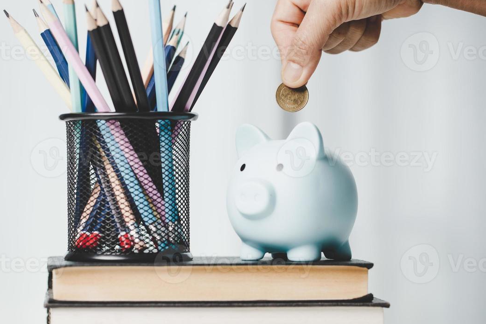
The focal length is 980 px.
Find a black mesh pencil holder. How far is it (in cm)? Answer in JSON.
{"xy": [128, 186], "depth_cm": 64.2}
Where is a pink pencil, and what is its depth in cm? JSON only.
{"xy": [75, 61], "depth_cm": 63.9}
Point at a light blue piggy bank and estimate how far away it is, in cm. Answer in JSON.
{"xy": [290, 196], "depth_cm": 62.2}
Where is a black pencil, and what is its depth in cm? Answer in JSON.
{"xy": [128, 53], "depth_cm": 63.3}
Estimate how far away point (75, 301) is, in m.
0.60
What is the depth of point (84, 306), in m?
0.60
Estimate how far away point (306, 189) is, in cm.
62.2
